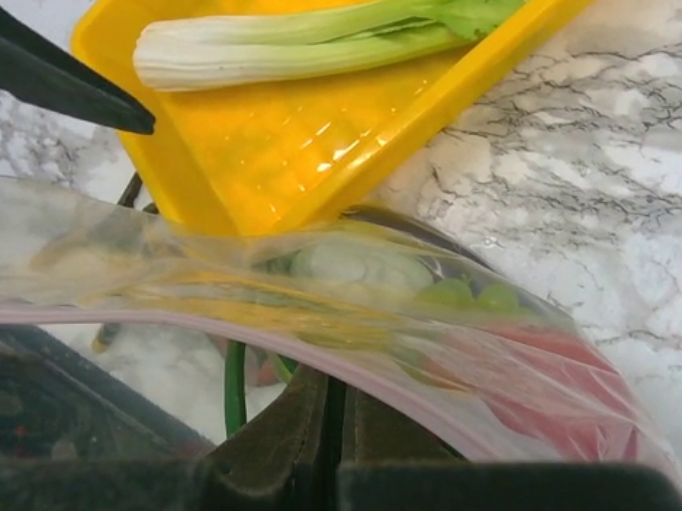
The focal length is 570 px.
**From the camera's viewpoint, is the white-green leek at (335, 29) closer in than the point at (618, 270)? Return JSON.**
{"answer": false}

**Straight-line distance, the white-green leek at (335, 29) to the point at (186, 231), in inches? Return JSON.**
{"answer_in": 6.5}

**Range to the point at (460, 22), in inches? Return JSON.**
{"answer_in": 13.5}

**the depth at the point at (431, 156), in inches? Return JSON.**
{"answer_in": 14.9}

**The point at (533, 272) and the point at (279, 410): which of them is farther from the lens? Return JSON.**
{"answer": "point at (533, 272)"}

